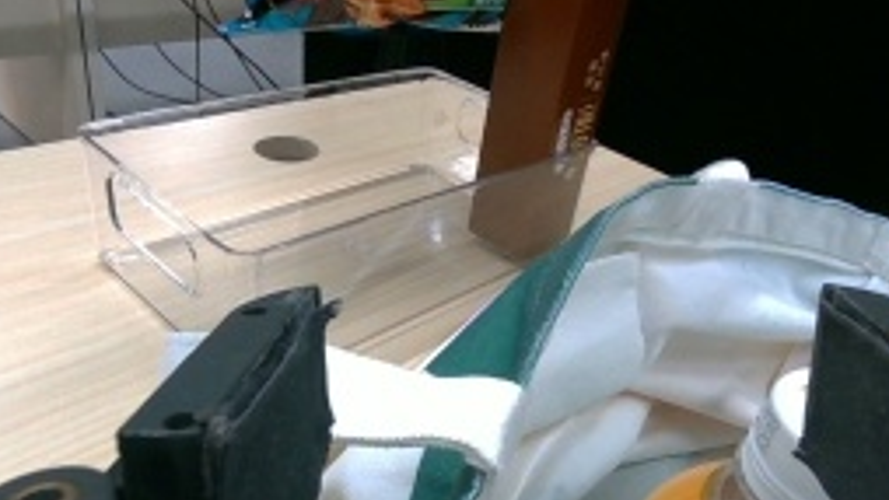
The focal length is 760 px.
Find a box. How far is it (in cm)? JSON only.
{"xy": [274, 190], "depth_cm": 50.7}
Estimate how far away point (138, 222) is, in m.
0.377
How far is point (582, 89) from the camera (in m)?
0.438
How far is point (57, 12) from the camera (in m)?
1.507
